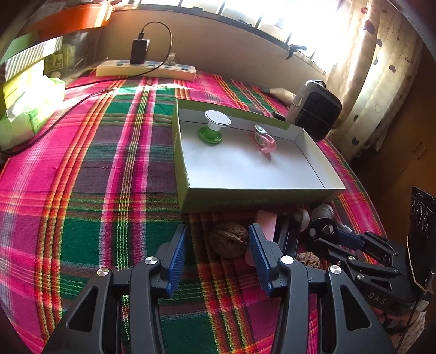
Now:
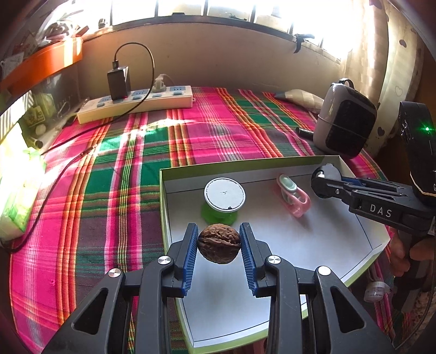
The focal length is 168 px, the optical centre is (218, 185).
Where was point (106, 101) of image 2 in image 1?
[124, 62]
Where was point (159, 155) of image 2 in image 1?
[168, 101]
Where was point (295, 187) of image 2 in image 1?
[265, 132]
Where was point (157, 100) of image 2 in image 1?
[168, 70]
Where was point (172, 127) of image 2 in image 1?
[178, 89]
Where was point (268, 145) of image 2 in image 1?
hidden
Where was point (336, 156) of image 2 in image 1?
[301, 128]
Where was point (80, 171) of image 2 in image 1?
[101, 101]
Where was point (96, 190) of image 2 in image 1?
[115, 112]
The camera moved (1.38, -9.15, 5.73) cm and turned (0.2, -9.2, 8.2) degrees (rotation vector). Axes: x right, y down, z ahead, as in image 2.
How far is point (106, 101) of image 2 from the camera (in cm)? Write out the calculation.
Same point in image 1: (124, 62)
Lens distortion: too large to triangulate
Depth ≈ 26.8 cm
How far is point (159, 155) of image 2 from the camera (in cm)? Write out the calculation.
Same point in image 1: (168, 101)
Lens distortion: too large to triangulate
Depth ≈ 20.5 cm
